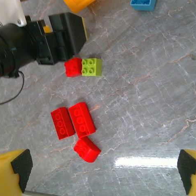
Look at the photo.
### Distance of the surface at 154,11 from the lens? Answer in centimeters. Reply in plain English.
The range from the camera to the surface at 154,11 is 24.3 centimeters.

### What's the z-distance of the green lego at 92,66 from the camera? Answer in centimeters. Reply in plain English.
The depth of the green lego at 92,66 is 29.2 centimeters.

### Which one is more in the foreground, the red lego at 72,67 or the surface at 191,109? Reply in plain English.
Depth-wise, of the red lego at 72,67 and the surface at 191,109, the nearer is the surface at 191,109.

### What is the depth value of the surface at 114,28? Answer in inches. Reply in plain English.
The range from the camera to the surface at 114,28 is 11.1 inches.

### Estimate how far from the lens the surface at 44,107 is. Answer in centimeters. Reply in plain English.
Relative to the camera, the surface at 44,107 sits at a depth of 39.9 centimeters.

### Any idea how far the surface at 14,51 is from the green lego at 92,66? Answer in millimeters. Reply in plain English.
The real-world distance between the surface at 14,51 and the green lego at 92,66 is approximately 130 millimeters.

